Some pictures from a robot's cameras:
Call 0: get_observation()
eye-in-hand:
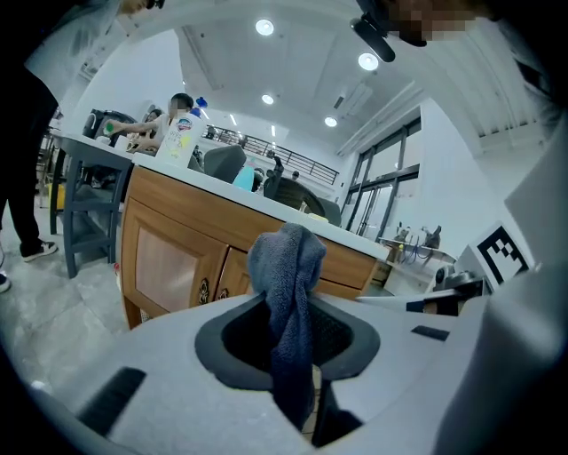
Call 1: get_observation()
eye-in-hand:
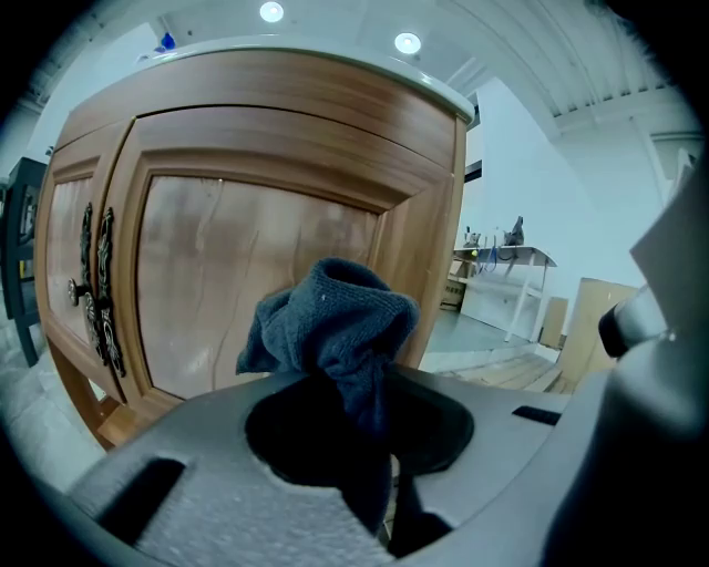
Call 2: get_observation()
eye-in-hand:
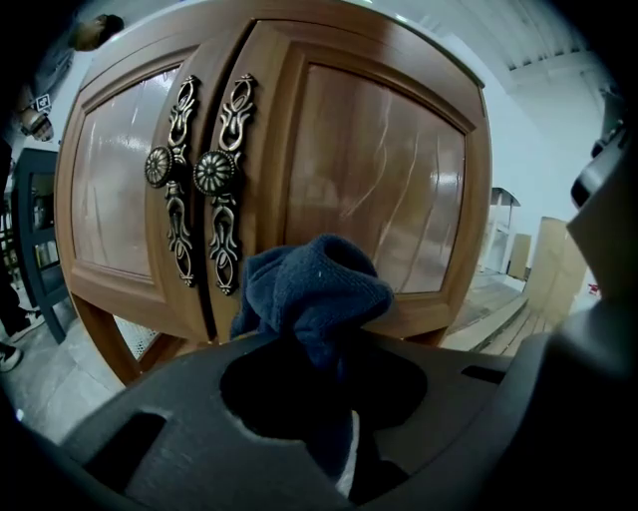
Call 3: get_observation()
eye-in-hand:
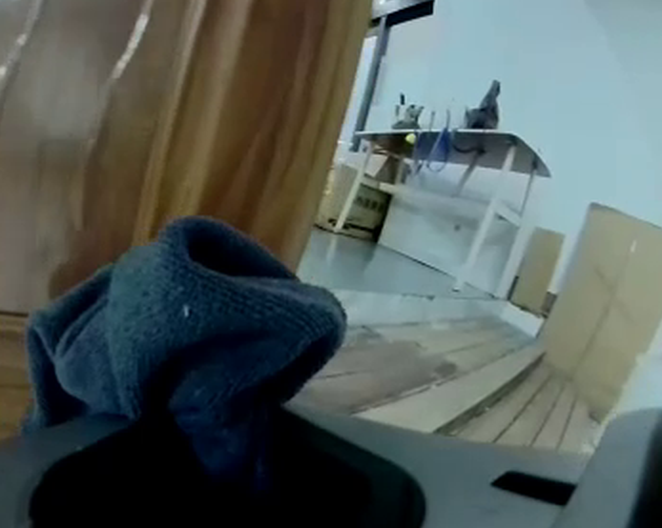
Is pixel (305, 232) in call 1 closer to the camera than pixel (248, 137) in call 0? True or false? true
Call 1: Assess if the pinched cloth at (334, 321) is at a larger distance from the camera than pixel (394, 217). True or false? false
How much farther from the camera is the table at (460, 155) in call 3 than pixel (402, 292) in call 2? 1.5 m
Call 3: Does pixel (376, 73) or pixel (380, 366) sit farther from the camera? pixel (376, 73)
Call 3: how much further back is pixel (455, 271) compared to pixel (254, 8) 1.9 m
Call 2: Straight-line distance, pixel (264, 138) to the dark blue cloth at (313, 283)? 0.1 m
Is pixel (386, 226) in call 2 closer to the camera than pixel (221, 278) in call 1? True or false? false
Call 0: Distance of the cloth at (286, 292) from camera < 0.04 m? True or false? false
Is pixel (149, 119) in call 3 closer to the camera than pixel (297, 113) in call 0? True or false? true
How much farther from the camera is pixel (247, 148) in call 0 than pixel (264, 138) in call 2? 5.3 m
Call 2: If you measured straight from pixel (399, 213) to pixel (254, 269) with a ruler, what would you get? 0.1 m
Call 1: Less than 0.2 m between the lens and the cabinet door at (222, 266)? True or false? true
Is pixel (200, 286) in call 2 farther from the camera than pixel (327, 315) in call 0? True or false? true
